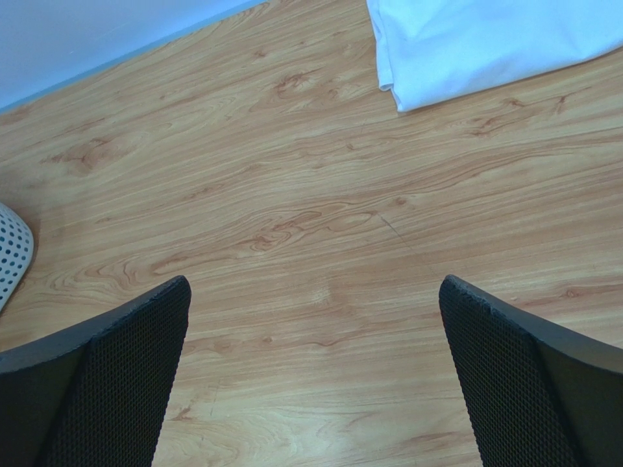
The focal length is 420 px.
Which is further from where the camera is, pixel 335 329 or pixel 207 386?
pixel 207 386

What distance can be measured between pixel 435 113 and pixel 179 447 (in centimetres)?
40.6

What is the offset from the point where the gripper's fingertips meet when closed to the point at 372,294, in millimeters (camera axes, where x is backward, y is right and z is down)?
(-227, 53, 38)

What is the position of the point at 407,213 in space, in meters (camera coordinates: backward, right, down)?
(-0.389, 0.090, -0.019)

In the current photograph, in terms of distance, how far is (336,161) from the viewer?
1.428 ft

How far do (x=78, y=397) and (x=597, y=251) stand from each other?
36.2 centimetres

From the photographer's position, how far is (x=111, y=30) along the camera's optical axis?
603mm

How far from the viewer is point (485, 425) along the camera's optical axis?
109 mm

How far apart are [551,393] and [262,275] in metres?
0.359

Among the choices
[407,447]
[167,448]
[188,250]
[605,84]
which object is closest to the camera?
[407,447]

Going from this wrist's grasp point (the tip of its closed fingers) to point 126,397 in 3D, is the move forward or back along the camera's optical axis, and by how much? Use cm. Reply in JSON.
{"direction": "back", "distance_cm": 4.9}

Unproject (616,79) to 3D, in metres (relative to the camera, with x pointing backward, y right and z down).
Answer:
(-0.358, 0.268, -0.135)

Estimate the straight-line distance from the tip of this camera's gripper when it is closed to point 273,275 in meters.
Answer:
0.273

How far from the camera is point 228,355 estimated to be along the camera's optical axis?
0.408 metres

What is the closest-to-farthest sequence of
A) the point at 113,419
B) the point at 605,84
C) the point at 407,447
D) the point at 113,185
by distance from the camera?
the point at 113,419
the point at 407,447
the point at 605,84
the point at 113,185

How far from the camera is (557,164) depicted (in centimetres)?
35.4

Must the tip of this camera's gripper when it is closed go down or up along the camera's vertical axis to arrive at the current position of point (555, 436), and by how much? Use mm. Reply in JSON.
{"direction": "down", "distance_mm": 21}

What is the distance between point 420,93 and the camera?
15.41 inches

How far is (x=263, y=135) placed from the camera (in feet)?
1.583

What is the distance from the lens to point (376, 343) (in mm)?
361

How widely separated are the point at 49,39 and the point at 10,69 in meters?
0.099

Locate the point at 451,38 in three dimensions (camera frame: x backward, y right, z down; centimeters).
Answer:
(-38.8, 13.2, -18.3)

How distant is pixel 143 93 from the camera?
0.584 meters

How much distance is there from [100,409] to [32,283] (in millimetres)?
551

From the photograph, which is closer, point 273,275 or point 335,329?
point 335,329

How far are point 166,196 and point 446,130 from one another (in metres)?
0.327

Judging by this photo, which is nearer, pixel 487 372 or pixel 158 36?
pixel 487 372
